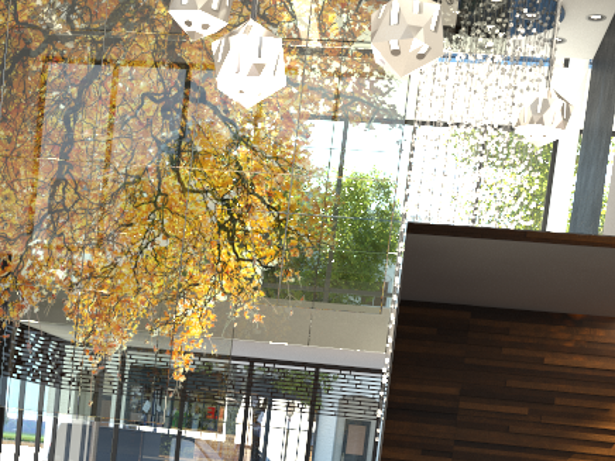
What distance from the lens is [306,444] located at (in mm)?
6299

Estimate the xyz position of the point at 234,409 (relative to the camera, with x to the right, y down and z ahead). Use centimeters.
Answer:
(-37, 90, 636)

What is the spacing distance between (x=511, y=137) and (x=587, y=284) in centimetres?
172

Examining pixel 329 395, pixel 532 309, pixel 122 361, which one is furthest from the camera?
pixel 532 309

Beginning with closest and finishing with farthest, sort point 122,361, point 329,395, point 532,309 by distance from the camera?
1. point 122,361
2. point 329,395
3. point 532,309

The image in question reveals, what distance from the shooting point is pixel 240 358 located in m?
6.41

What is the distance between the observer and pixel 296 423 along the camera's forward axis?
632 centimetres

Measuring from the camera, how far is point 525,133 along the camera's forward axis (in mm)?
914

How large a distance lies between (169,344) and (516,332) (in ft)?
14.1

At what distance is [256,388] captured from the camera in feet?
20.9

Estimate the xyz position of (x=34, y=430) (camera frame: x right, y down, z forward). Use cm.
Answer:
(-145, 103, 643)

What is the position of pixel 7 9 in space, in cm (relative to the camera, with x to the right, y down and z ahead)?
(-136, -97, 586)

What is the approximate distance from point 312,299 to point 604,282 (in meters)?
2.85

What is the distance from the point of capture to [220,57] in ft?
2.06

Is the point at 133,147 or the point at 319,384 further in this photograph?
the point at 319,384

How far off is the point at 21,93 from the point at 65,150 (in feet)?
1.08

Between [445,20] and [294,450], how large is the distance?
2227 millimetres

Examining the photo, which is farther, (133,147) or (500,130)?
(500,130)

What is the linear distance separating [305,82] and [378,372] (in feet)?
5.01

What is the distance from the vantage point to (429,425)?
916cm

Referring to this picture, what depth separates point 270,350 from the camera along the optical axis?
6.41 meters

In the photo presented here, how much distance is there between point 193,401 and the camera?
21.0 feet

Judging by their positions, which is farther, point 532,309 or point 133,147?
point 532,309
